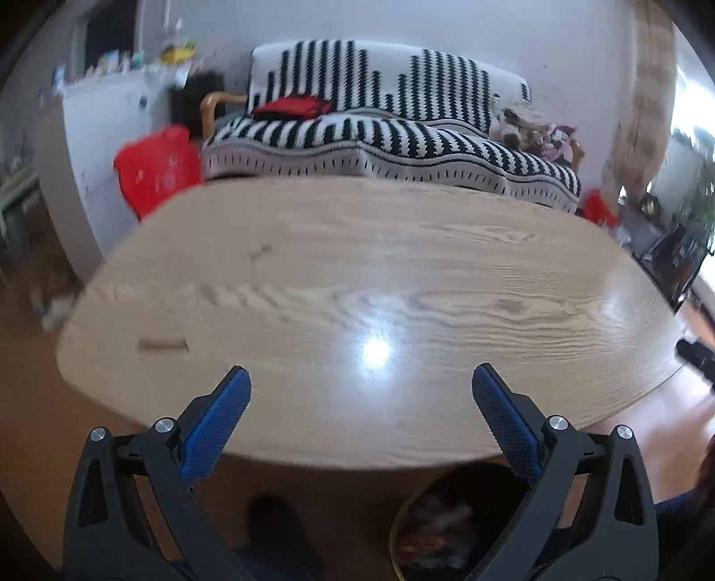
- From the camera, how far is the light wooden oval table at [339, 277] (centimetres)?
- around 31.2 cm
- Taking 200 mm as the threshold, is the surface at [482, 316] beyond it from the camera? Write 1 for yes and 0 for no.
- 1
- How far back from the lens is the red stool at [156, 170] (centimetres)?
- around 68.2 cm
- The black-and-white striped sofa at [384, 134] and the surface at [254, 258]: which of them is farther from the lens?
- the black-and-white striped sofa at [384, 134]
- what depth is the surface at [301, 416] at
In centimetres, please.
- around 19.1 cm
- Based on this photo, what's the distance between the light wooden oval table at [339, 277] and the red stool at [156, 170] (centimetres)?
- around 85.8 cm
